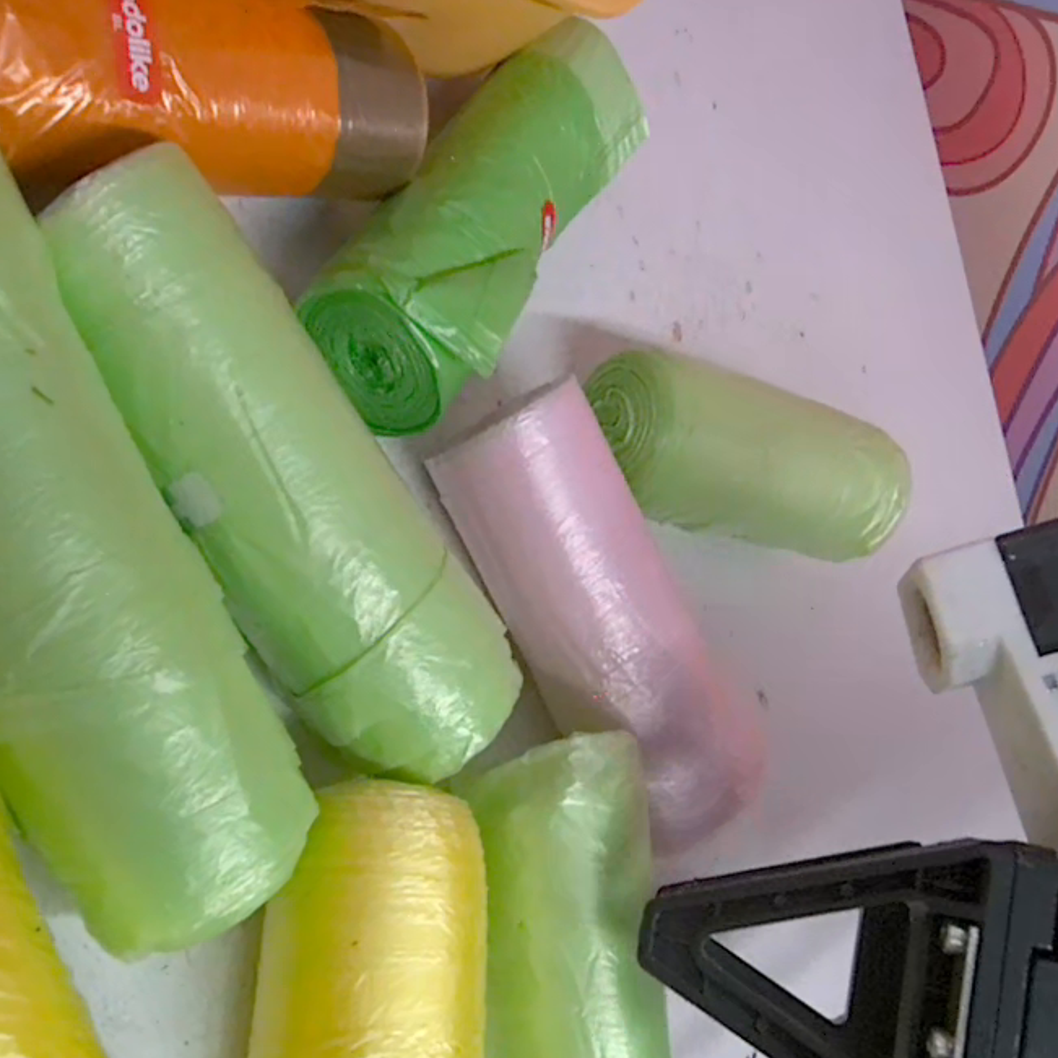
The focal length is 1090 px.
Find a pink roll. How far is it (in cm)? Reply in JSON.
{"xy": [530, 483], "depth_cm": 29.2}
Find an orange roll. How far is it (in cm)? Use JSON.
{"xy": [96, 49], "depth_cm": 21.5}
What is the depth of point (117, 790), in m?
0.193
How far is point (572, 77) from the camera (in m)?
0.327
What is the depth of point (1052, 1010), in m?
0.228
